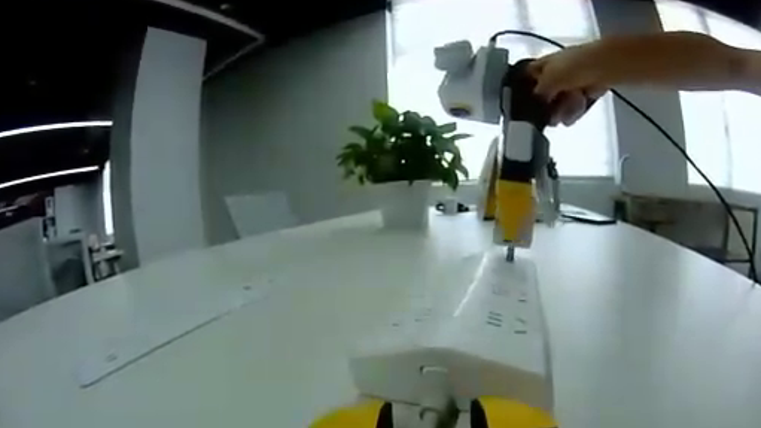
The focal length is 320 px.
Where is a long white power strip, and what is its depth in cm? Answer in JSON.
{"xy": [484, 336], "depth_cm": 15.0}
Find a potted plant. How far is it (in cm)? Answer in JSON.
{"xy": [407, 151], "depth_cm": 80.6}
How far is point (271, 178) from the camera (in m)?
2.733
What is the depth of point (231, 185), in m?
2.897
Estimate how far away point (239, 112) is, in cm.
272.0
